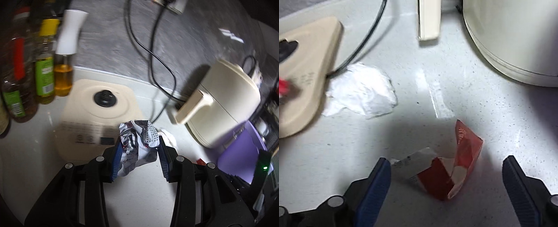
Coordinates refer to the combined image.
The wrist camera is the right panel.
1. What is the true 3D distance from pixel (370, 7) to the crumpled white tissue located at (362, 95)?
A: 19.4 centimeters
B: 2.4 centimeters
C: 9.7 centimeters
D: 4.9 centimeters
A
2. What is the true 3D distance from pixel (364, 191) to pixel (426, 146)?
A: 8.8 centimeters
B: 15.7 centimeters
A
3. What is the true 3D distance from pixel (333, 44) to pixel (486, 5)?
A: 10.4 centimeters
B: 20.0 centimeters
B
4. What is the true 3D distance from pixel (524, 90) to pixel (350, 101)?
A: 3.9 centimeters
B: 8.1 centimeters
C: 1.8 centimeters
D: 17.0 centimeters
D
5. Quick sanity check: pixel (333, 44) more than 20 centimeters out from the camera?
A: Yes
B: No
A
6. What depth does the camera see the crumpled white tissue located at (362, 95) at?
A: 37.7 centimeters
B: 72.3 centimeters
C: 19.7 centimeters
C
